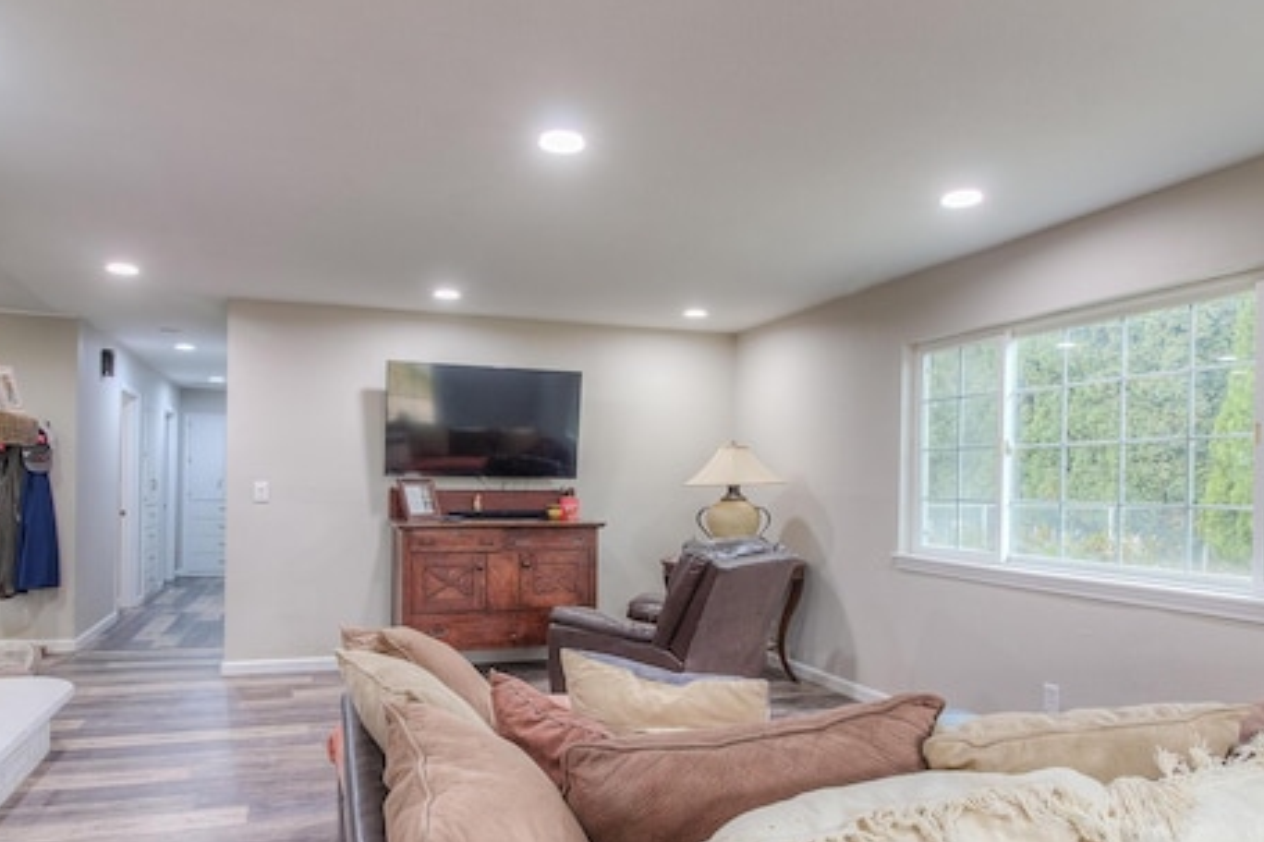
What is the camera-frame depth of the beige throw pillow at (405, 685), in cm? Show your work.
Edge pixels: (337, 651), (490, 732)
Physical span across the line of sight: about 30.7 cm
Span in the image = sqrt((490 - 337)^2 + (732 - 651)^2) = 173 px
Focal length: about 850 px
Distance = focal length * physical span / span in the image = 850 * 30.7 / 173 = 150.8 cm
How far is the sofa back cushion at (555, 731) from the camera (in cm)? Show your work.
Edge pixels: (489, 672), (564, 792)
Physical span across the line of sight: about 22.7 cm
Span in the image = sqrt((564 - 489)^2 + (792 - 672)^2) = 142 px
Distance = focal length * physical span / span in the image = 850 * 22.7 / 142 = 135.9 cm
